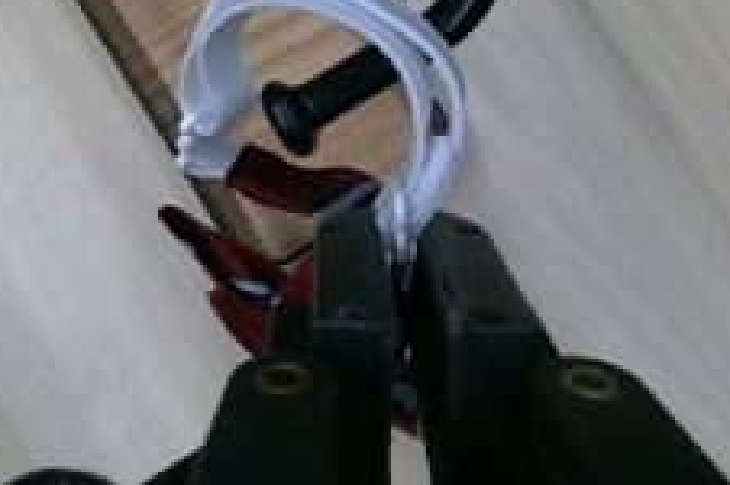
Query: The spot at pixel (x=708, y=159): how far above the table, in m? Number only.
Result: 0.000
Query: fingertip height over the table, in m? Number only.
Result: 0.188
